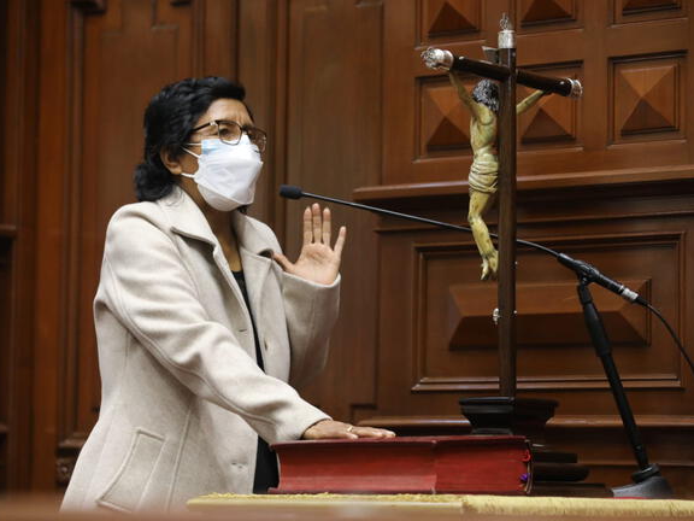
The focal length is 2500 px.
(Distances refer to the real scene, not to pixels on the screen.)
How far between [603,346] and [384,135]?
2.38 m

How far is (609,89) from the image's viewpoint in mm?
6633

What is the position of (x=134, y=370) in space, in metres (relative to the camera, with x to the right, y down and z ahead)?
(-0.40, 0.21, 4.67)

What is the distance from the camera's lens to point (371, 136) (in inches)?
296

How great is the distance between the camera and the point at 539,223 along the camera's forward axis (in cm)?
674

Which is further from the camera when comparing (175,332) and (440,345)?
(440,345)

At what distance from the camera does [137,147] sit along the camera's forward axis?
8457mm

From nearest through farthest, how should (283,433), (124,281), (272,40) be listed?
1. (283,433)
2. (124,281)
3. (272,40)

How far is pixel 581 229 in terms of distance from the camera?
663 cm

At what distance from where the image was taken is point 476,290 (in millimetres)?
6885

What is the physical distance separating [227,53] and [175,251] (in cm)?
348

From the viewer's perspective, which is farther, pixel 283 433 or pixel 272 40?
pixel 272 40

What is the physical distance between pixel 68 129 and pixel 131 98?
0.30 meters

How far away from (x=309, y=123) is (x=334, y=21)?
1.09ft

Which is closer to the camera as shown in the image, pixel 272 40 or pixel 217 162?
pixel 217 162

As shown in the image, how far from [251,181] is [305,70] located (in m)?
2.72

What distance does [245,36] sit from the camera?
320 inches

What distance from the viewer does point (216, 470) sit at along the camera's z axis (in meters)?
4.61

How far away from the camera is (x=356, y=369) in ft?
24.4

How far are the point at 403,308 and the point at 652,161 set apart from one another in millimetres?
1049

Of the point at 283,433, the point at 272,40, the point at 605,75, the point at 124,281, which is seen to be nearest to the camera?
the point at 283,433

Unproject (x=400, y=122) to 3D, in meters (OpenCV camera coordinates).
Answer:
(0.16, -0.40, 7.31)

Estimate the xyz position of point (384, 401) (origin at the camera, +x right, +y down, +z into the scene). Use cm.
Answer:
(11, 40, 717)
